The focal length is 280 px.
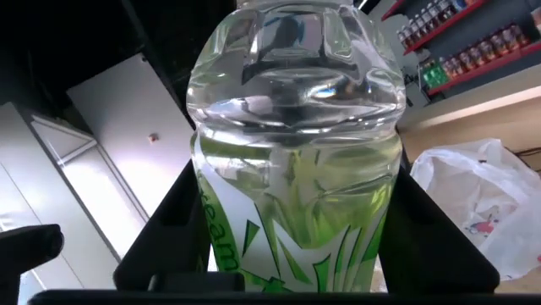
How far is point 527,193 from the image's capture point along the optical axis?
16.62 inches

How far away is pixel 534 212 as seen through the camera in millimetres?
389

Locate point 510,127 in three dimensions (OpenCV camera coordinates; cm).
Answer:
(54.7, -5.8, 61.9)

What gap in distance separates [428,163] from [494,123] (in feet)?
0.689

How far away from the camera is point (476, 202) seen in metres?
0.535

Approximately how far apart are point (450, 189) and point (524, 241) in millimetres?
222

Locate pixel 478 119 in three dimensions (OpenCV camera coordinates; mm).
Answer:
(504, -83, 660)

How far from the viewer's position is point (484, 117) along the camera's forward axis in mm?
643

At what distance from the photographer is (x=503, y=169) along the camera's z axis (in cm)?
45.8

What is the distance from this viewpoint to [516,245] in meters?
0.367

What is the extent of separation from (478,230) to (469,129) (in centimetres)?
32.8

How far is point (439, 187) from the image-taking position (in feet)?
1.939

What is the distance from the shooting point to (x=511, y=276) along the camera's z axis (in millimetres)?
364

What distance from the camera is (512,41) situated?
1.652m

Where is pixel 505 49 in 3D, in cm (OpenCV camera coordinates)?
(146.5, -64.3, 169.9)
